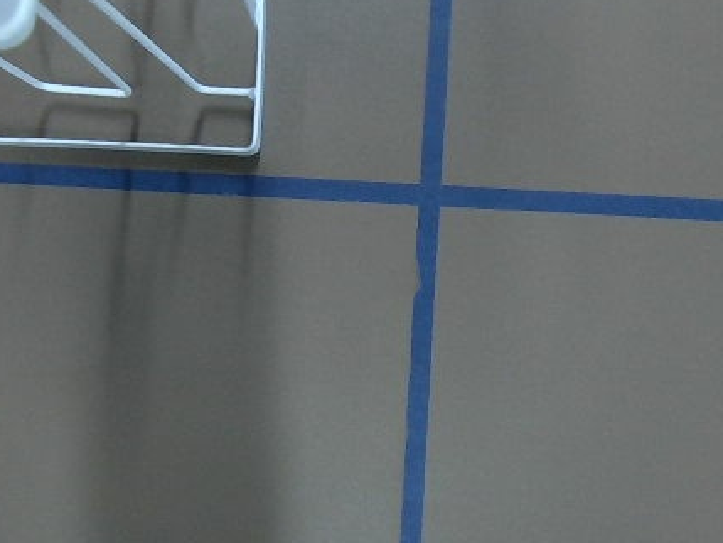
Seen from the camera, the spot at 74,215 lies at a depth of 14.1 inches.
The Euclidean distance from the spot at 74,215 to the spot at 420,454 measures 7.7 inches.
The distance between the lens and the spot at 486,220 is 14.2 inches.
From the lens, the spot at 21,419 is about 14.2 inches away.
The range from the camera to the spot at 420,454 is 14.3 inches.
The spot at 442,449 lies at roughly 14.3 inches from the camera.
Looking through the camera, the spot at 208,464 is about 14.2 inches away.
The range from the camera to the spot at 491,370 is 14.3 inches.
